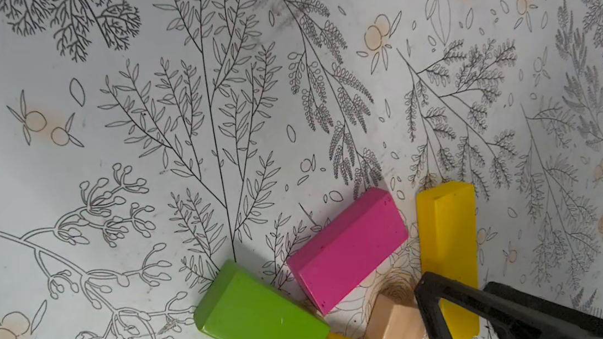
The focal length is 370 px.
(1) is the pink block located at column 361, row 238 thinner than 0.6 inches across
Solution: nope
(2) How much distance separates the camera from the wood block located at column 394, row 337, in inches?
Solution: 8 inches
